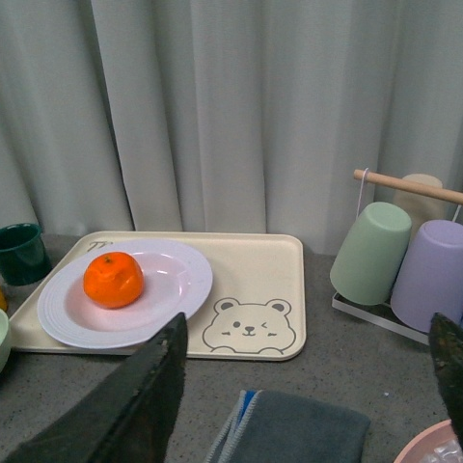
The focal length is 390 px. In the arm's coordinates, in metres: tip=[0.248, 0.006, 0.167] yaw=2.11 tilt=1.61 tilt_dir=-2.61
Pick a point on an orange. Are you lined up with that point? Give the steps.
Orange: at (113, 279)
Where the gripper would land, going straight down: below the picture
Offset right in the picture ≈ -0.214 m
Offset up in the picture ≈ 0.332 m
Picture right, in the arm's axes = (cos(yaw), sin(yaw)) = (cos(2.11), sin(2.11)) = (-0.513, 0.858)
Picture up, in the arm's axes = (-sin(yaw), cos(yaw)) = (-0.858, -0.513)
Move = offset right × picture right + offset up × picture up = -0.214 × (-0.513, 0.858) + 0.332 × (-0.858, -0.513) = (-0.175, -0.354) m
Goal = tip + move = (0.248, 0.006) + (-0.175, -0.354) = (0.073, -0.348) m
Length of the move = √((-0.175)² + (-0.354)²) = 0.395 m
Lined up (within 0.02 m)? 0.395 ≥ 0.02, so no
